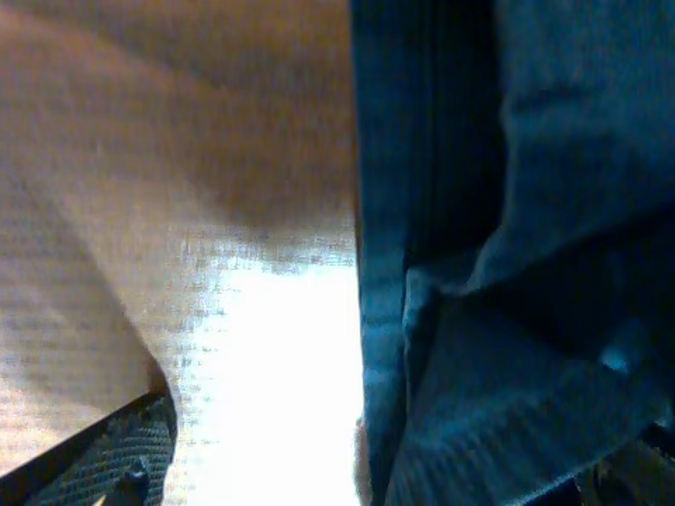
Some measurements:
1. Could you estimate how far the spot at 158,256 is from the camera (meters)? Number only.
0.084
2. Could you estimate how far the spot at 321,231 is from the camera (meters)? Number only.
0.086
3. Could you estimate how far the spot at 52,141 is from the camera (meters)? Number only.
0.074
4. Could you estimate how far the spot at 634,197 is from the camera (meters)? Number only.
0.085
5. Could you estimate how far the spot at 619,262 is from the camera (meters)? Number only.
0.091
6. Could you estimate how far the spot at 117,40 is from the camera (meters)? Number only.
0.069
